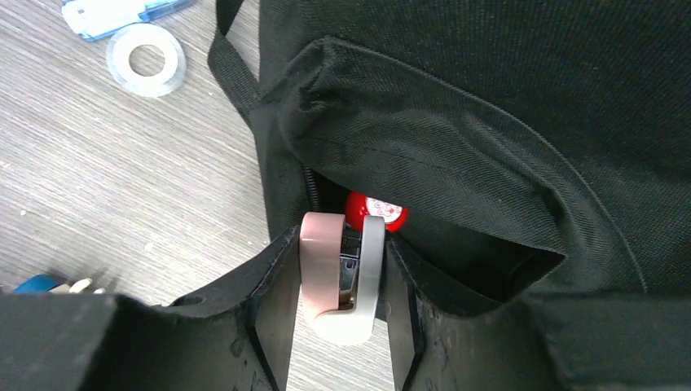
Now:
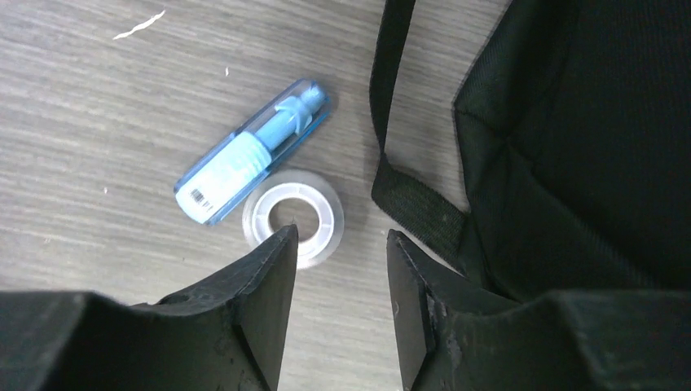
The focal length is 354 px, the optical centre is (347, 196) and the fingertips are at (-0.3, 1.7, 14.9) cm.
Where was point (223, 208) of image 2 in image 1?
[98, 34]
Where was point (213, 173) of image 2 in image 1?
[95, 4]
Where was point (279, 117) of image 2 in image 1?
out of view
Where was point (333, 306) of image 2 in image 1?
[157, 138]
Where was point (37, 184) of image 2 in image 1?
out of view
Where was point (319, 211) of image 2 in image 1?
[167, 60]
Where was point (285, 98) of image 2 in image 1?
out of view
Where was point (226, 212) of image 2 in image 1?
[99, 36]
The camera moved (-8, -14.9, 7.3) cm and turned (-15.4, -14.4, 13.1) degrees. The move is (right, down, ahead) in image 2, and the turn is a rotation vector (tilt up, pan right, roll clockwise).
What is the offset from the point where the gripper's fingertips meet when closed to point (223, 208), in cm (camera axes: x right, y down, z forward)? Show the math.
Match in image 1: (98, 34)
Lens distortion: small
Corrected for the turn = (98, 34) rotated by (15.4, 14.4, -13.1) degrees = (150, -7)
Parallax in y = -7 − 208 = -215 px
Pixels from centre = -7 − 196 = -203 px
Depth = (focal length × move down − pixels from centre × move ahead) ÷ parallax = (354 × (-14.9) − (-203) × 7.3) ÷ (-215) = (-5274.6 − (-1481.9)) ÷ (-215) = -3792.7 ÷ (-215) = 17.6 cm
Right of the camera = (x − centre x) × depth ÷ focal length = (223 − 347) × 17.6 ÷ 354 = -6.2 cm
Down from the camera = (y − centre y) × depth ÷ focal length = (208 − 196) × 17.6 ÷ 354 = 0.6 cm
Offset = (right, down, depth) − fingertips = (-6.2, 0.6, 17.6) − (-0.3, 1.7, 14.9) = (-5.9, -1.1, 2.7) cm
Is that point where the fingertips would close? no
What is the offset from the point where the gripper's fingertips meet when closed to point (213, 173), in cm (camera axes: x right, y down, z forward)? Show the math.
Match in image 1: (95, 4)
Lens distortion: small
Corrected for the turn = (95, 4) rotated by (15.4, 14.4, -13.1) degrees = (136, -38)
Parallax in y = -38 − 173 = -211 px
Pixels from centre = -38 − 196 = -234 px
Depth = (focal length × move down − pixels from centre × move ahead) ÷ parallax = (354 × (-14.9) − (-234) × 7.3) ÷ (-211) = (-5274.6 − (-1708.2)) ÷ (-211) = -3566.4 ÷ (-211) = 16.9 cm
Right of the camera = (x − centre x) × depth ÷ focal length = (213 − 347) × 16.9 ÷ 354 = -6.4 cm
Down from the camera = (y − centre y) × depth ÷ focal length = (173 − 196) × 16.9 ÷ 354 = -1.1 cm
Offset = (right, down, depth) − fingertips = (-6.4, -1.1, 16.9) − (-0.3, 1.7, 14.9) = (-6.1, -2.8, 2.0) cm
Is that point where the fingertips would close? no
